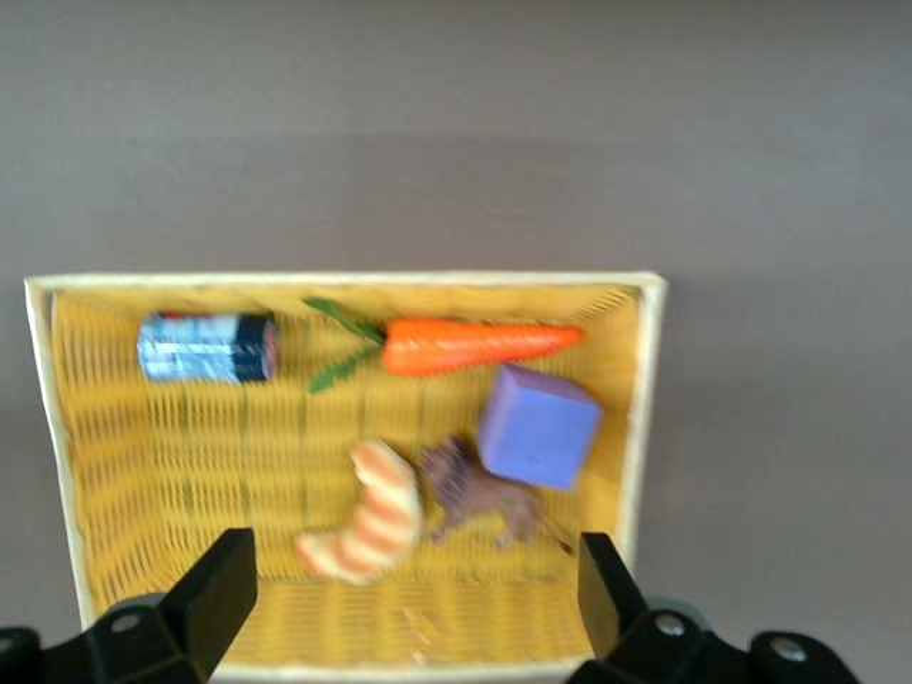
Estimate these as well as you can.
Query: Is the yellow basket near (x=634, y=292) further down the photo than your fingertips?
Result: no
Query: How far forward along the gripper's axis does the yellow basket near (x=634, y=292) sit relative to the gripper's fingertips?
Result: 20.0 centimetres
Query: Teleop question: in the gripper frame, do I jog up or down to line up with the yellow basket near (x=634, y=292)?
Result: up
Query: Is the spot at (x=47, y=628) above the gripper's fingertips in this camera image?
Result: no
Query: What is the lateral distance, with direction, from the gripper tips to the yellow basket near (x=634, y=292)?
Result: right: 12.6 centimetres
